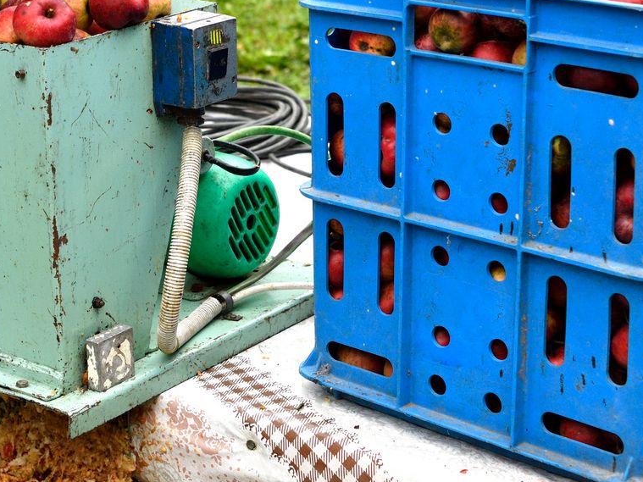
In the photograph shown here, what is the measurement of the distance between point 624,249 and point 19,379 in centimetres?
97

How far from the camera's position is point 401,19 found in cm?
181

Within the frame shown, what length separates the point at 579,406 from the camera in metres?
1.76

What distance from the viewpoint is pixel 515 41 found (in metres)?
1.75

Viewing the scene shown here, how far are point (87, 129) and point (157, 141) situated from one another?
7.2 inches

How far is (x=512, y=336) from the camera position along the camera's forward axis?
5.91ft

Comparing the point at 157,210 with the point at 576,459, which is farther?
the point at 157,210

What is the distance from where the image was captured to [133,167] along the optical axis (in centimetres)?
207

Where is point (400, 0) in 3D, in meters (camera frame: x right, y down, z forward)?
(0.11, -0.33, 1.81)

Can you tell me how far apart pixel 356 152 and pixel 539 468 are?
1.68 ft

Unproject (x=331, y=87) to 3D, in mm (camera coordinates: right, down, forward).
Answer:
(15, -224, 1932)

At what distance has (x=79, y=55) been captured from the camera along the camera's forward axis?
191cm

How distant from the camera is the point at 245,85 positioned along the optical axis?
3840mm

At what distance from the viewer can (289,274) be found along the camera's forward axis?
2.51m

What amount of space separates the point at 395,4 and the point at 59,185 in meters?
0.55

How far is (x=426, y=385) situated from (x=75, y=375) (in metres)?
0.54

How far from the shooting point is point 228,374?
87.1 inches

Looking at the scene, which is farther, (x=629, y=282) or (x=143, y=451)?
(x=143, y=451)

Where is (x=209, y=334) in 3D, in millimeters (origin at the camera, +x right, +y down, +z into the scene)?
(-190, 158, 2262)

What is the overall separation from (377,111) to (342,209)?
17cm

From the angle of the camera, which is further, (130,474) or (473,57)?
(130,474)
